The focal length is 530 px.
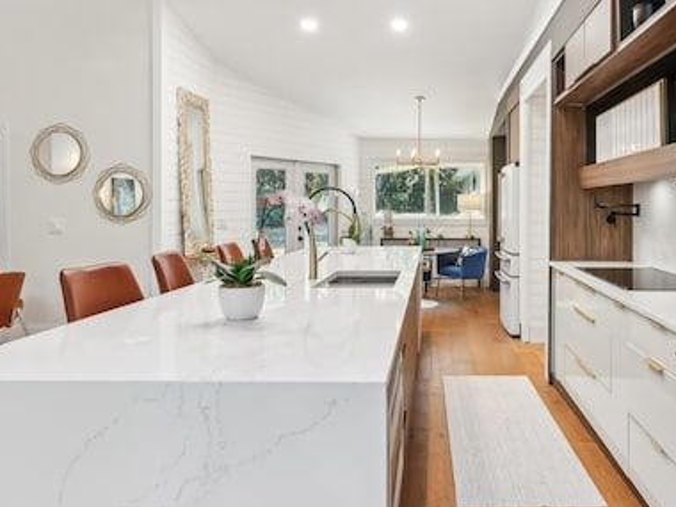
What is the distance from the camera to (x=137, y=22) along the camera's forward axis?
4968 mm

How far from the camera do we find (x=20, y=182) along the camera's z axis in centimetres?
529

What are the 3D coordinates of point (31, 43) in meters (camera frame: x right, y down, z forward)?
(-2.74, -1.94, 5.17)

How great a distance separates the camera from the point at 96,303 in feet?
8.54

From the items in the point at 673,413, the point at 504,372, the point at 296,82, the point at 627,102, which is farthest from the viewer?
the point at 296,82

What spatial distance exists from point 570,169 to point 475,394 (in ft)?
5.53

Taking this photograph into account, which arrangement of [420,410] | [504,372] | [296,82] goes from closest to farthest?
[420,410] < [504,372] < [296,82]

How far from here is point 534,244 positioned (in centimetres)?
472

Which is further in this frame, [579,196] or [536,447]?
[579,196]

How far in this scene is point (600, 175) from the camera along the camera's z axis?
300 centimetres

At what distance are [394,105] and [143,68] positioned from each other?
360 centimetres

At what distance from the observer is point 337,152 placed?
878 centimetres

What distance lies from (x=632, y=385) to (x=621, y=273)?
3.00 feet

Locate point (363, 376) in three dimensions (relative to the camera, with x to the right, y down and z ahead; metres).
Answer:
(0.07, 0.28, 1.24)

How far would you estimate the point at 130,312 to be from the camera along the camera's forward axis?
2156 mm

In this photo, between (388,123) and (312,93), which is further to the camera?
(388,123)

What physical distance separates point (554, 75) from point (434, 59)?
7.77 feet

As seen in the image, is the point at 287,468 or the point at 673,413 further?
the point at 673,413

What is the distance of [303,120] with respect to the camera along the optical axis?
7894mm

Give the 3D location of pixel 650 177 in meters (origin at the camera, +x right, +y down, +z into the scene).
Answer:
(1.50, -0.36, 2.32)

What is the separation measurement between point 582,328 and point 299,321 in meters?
1.81

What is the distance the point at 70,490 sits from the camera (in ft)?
4.46

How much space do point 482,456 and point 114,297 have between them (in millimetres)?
1957
